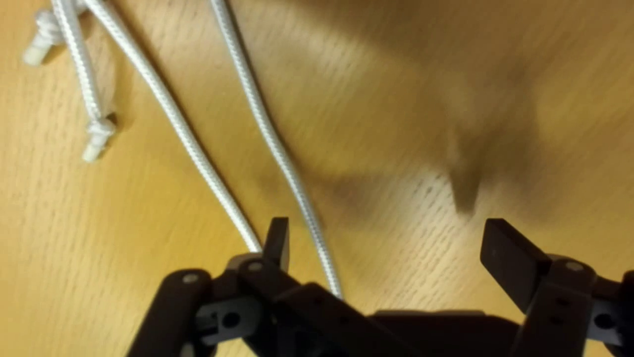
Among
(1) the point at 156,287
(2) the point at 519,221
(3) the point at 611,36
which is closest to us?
(3) the point at 611,36

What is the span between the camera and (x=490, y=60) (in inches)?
5.72

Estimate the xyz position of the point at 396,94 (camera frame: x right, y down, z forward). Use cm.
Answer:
(3.3, -3.7, 15.5)

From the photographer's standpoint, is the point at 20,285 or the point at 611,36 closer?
the point at 611,36

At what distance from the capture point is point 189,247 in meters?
0.202

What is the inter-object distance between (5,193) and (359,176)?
0.194m

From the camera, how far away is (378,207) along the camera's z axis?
0.178 m

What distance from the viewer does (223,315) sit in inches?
4.37

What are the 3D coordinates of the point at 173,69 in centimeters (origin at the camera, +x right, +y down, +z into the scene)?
(-6.5, -4.9, 16.1)

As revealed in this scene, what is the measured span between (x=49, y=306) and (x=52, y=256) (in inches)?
1.71

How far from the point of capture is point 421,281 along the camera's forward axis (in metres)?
0.194

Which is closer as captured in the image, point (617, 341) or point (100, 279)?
point (617, 341)

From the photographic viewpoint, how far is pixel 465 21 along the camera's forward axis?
0.461 feet

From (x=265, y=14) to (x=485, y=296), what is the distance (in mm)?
176

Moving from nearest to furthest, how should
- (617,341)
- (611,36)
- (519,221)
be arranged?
1. (617,341)
2. (611,36)
3. (519,221)

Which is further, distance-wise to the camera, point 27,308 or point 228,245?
point 27,308

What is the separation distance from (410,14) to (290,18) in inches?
1.86

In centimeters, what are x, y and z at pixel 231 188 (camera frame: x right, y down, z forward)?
(-4.4, 0.4, 18.3)

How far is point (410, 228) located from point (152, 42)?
146mm

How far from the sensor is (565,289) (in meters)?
0.096

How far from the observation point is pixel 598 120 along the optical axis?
0.493ft

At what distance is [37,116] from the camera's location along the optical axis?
0.585 ft
